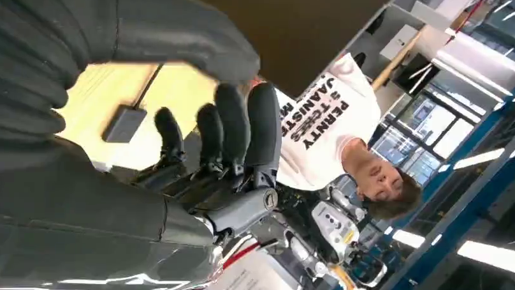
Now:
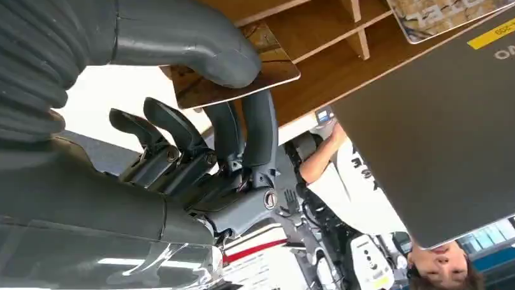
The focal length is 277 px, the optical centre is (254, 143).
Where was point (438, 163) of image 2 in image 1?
[291, 39]
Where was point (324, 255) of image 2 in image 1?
[293, 235]
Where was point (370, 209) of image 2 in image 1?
[309, 166]
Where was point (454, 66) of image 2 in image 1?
out of view
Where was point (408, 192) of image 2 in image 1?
[277, 66]
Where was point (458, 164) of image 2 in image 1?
[303, 34]
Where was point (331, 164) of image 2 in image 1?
hidden
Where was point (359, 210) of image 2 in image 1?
[300, 170]
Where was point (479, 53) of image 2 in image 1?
out of view
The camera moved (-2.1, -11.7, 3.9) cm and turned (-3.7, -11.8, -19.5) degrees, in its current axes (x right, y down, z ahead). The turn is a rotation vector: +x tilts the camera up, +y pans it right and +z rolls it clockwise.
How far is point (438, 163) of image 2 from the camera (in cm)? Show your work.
In image 1: (291, 39)
Lens distortion: small
Without the rotation = (291, 39) rotated by (3.7, 11.8, 19.5) degrees = (392, 41)
Disparity in y = 41 - 163 = -122 px
Pixels from centre = 41 - 143 = -102 px
Depth = (focal length × move down - pixels from centre × move ahead) / disparity = (277 × (-11.7) - (-102) × 3.9) / (-122) = (-3240.9 - (-397.8)) / (-122) = -2843.1 / (-122) = 23.3 cm
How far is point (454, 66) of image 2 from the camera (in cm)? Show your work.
In image 1: out of view, so can't triangulate
Estimated depth ≈ 26.2 cm
